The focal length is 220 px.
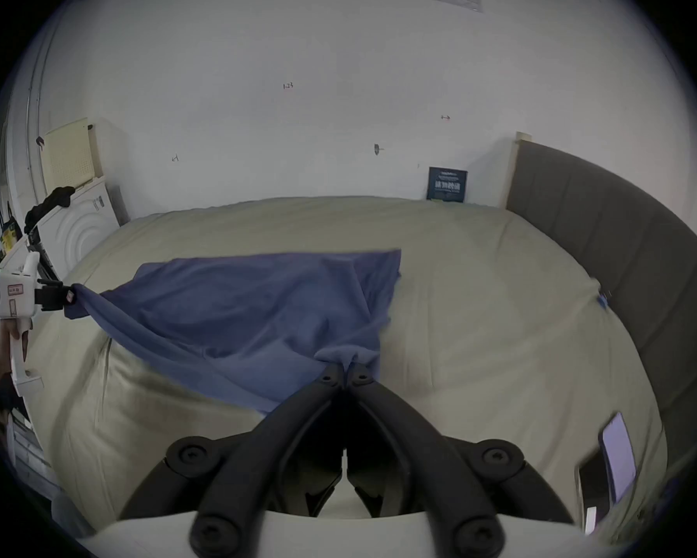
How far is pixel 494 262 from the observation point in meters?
0.435

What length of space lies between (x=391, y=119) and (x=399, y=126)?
0.146 feet

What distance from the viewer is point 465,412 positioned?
0.215 meters

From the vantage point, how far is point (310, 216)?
652 mm

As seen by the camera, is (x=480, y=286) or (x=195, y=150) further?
(x=195, y=150)

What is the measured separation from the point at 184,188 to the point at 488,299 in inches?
52.19

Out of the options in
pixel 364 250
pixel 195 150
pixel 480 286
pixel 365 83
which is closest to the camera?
pixel 480 286

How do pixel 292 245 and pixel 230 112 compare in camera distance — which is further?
pixel 230 112

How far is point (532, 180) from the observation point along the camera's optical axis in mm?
558

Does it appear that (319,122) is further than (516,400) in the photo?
Yes

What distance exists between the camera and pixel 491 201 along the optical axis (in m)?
0.856

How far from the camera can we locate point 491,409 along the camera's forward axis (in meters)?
0.210

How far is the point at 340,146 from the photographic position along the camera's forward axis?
0.773m

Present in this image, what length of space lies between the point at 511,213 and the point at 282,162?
0.940 metres

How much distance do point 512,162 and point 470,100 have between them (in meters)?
0.315

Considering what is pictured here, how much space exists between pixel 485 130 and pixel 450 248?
655 millimetres

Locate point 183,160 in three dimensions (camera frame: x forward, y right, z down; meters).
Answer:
(0.783, -0.818, -0.577)

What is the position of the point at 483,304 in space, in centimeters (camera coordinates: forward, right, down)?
(34.4, 23.9, 4.6)

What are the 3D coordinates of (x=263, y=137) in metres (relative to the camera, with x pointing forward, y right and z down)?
(0.747, -0.352, -0.583)

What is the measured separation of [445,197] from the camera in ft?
2.847

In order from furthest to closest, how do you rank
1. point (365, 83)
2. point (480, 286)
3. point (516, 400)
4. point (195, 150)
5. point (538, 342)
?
point (195, 150), point (365, 83), point (480, 286), point (538, 342), point (516, 400)

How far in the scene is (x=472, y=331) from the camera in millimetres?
305

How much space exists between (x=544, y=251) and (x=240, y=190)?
1176 mm
